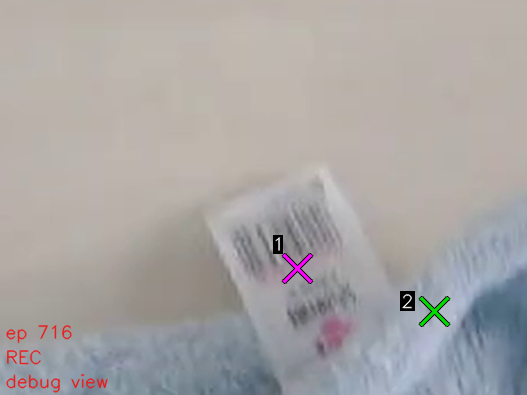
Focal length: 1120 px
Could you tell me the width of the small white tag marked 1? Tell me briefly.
Somewhere near 1.1 in.
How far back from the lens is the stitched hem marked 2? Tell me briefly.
About 8.9 in.
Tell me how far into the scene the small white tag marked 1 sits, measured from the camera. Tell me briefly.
That's 9.2 in.
